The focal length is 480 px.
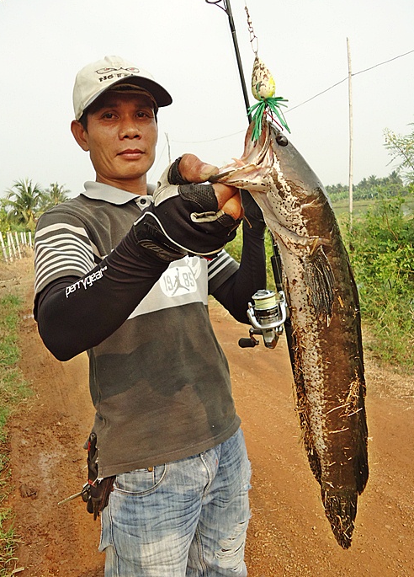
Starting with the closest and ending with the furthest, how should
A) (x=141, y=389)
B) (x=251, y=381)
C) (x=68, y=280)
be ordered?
(x=68, y=280) → (x=141, y=389) → (x=251, y=381)

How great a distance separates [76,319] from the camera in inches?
58.3

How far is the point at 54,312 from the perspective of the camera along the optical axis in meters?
1.51

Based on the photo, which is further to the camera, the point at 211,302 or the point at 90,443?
the point at 211,302

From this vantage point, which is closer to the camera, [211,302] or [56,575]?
[56,575]

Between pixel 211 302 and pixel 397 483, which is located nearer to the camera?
pixel 397 483

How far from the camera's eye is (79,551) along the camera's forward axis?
3.71 meters

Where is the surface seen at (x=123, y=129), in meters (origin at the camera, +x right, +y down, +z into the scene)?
(-0.38, -0.72, 2.14)

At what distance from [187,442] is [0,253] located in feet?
88.0

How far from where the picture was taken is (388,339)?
6.87m

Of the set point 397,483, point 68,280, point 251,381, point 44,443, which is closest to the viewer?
point 68,280

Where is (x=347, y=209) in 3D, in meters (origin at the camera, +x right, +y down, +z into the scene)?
(3.14, -1.78, 10.66)

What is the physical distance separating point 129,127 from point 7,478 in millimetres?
3945

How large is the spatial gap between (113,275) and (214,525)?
4.58 feet

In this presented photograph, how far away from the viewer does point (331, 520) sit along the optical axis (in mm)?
2184

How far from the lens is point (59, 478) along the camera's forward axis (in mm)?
4686

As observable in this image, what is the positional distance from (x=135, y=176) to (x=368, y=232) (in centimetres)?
723

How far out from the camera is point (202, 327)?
7.04 ft

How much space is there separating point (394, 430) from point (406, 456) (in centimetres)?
47

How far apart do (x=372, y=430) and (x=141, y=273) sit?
4.32m

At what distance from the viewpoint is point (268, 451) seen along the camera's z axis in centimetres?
489

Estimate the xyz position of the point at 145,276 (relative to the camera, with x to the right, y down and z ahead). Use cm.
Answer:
(-19, -4, 149)

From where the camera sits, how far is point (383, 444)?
188 inches
